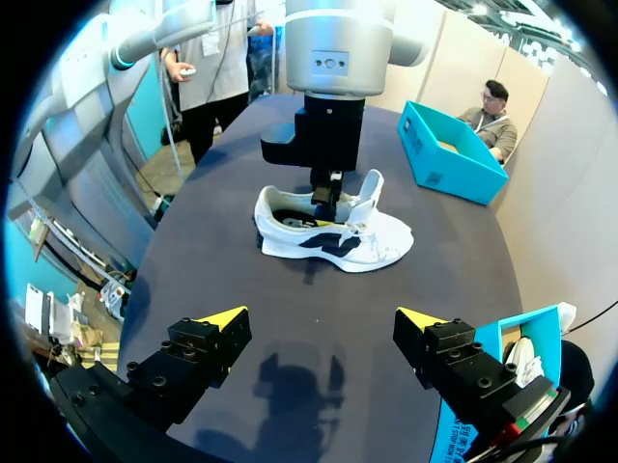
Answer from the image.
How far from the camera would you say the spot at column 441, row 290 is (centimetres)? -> 35.8
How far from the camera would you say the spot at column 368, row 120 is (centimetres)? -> 72.5
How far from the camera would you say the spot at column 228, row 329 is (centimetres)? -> 8.6
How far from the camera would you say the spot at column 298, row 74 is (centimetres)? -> 13.1
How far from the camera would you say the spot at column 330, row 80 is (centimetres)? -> 12.6
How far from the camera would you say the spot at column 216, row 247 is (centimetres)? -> 36.4
